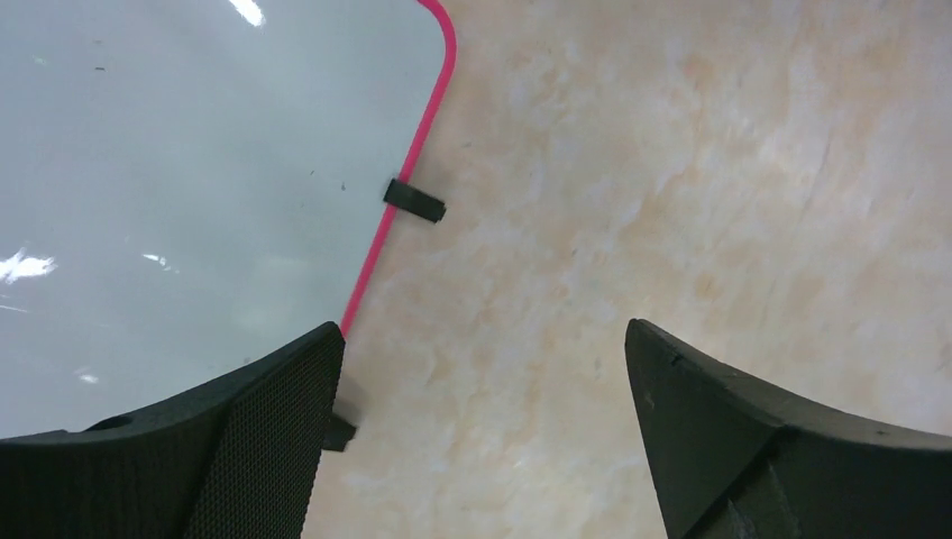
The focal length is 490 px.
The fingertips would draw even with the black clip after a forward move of 107 millimetres.
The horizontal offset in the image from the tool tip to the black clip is 41 millimetres left.
